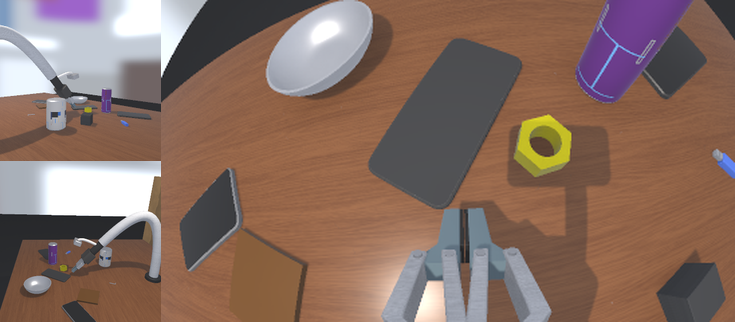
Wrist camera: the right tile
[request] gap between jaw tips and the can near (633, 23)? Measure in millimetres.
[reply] 168 millimetres
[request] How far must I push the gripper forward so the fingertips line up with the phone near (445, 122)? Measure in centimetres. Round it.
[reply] 6 centimetres
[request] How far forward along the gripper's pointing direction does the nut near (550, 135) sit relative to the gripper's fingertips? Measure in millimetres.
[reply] 50 millimetres
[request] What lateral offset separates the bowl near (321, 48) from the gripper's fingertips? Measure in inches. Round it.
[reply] left by 7 inches
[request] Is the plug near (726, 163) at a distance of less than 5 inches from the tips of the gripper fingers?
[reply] no
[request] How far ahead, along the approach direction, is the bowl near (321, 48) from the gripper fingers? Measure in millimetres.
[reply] 149 millimetres
